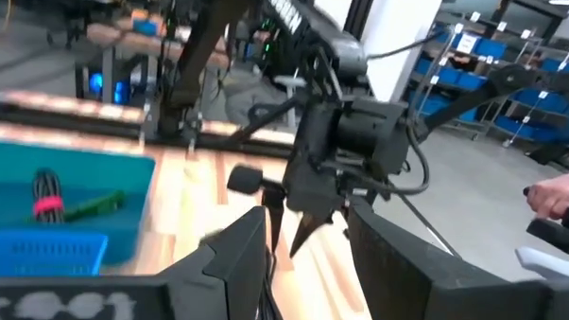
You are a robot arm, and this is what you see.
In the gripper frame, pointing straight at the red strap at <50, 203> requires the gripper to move down.
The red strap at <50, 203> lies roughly 0.43 m from the fingertips.
